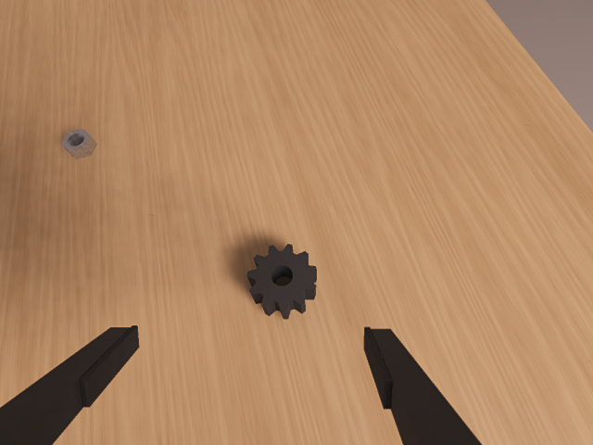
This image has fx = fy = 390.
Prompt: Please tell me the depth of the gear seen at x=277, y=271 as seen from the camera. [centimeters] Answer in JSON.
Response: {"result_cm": 19}

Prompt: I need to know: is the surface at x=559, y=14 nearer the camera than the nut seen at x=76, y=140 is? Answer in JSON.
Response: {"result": false}

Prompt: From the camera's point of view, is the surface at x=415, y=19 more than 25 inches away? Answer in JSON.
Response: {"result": false}

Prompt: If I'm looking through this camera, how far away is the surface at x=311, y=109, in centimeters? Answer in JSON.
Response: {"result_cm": 26}

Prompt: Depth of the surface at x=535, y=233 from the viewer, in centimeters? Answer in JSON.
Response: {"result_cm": 21}

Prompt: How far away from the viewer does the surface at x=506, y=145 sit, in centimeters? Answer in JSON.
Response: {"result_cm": 24}

